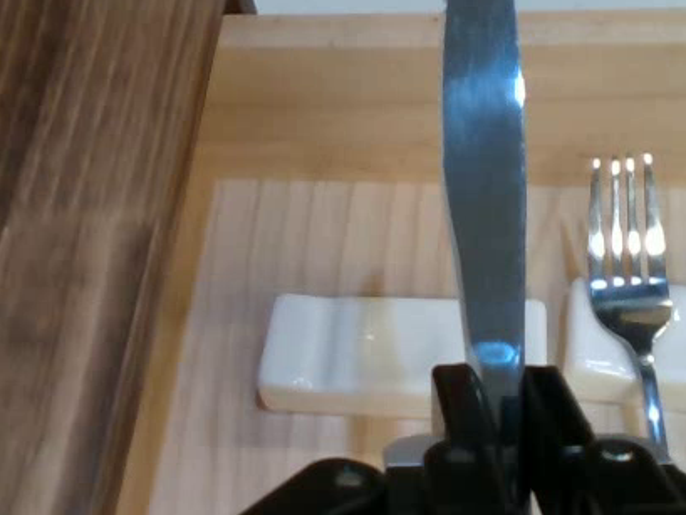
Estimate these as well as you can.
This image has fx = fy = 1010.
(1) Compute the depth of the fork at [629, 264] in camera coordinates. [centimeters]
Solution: 37.1 centimeters
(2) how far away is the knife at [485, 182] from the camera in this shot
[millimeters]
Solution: 173 millimeters
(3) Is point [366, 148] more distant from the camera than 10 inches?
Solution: yep
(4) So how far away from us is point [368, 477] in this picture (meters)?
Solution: 0.134 meters
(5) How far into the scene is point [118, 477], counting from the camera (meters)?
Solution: 0.281 meters
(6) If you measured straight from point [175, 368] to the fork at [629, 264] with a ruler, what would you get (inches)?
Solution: 7.1 inches
